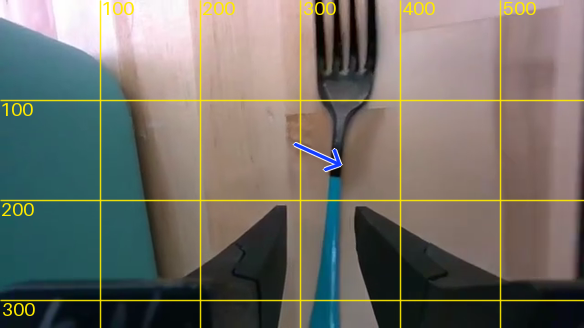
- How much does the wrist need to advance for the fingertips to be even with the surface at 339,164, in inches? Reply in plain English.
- The surface at 339,164: 0.5 inches.
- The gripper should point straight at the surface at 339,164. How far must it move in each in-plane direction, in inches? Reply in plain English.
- Move the gripper 0.3 inches right and 0.6 inches up.
